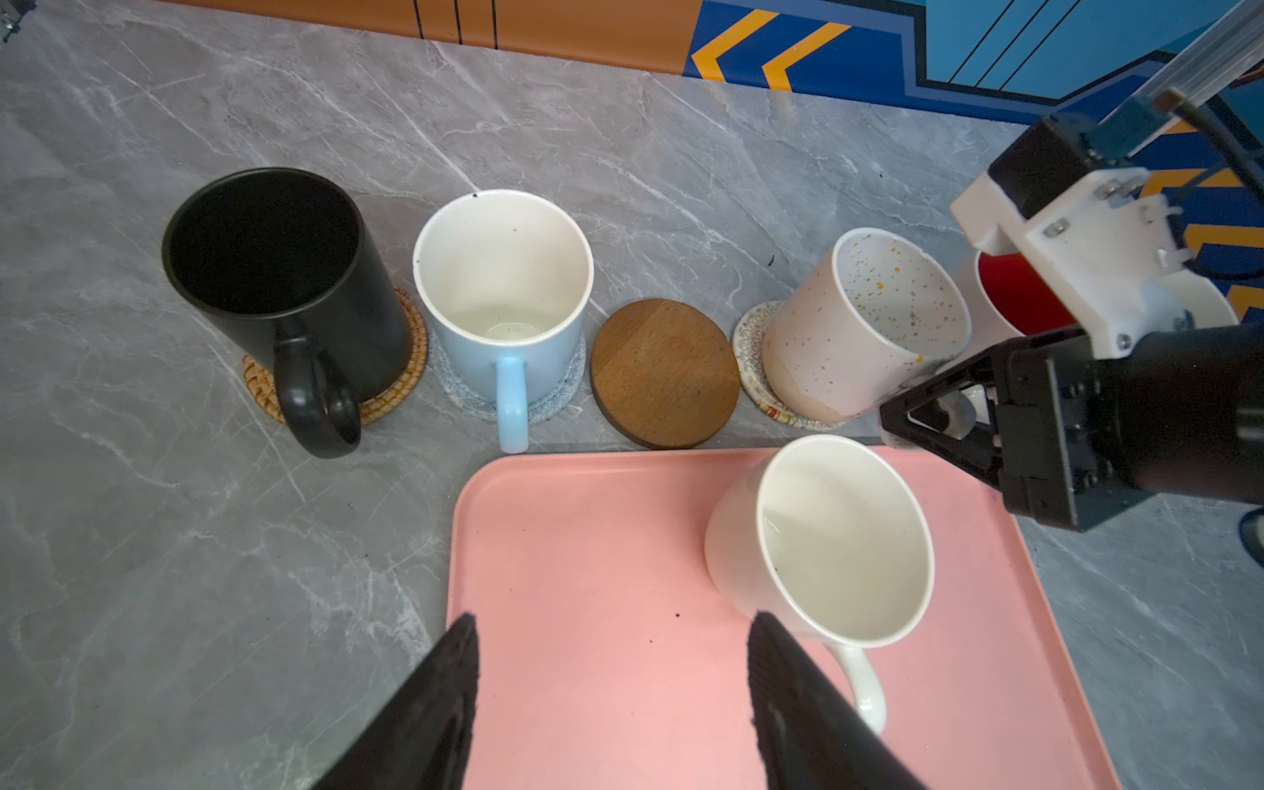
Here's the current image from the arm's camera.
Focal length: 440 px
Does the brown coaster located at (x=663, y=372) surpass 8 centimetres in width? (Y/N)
Y
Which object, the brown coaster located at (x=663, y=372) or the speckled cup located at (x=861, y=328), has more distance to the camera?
the brown coaster
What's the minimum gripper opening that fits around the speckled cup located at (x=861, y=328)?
8.2 centimetres
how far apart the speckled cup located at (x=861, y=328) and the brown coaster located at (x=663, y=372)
12.6 centimetres
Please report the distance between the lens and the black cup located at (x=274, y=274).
25.1 centimetres
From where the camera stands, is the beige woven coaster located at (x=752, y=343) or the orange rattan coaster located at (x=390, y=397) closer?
the orange rattan coaster
